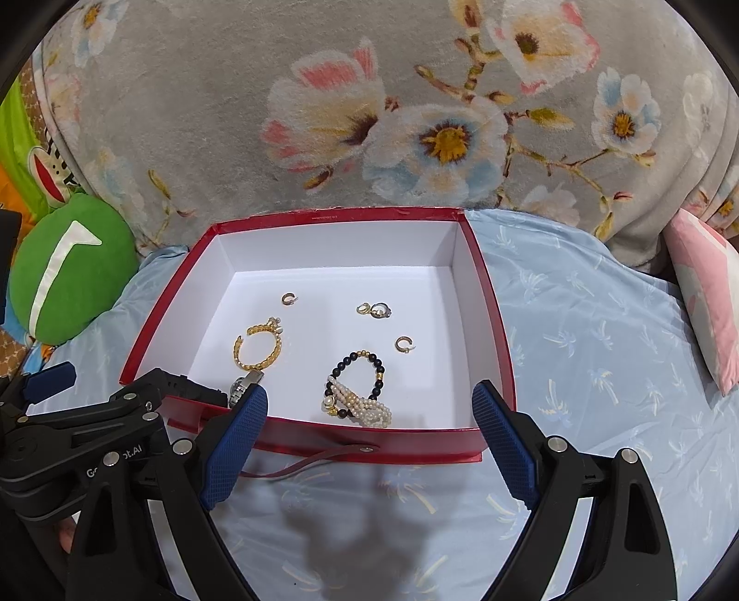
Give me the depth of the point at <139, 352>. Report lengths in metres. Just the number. 0.210
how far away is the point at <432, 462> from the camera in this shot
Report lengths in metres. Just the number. 0.218
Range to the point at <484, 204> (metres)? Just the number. 0.433
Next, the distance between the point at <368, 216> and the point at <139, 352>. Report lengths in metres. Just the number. 0.291
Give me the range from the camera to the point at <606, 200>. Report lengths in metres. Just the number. 0.352
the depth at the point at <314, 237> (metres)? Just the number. 0.347
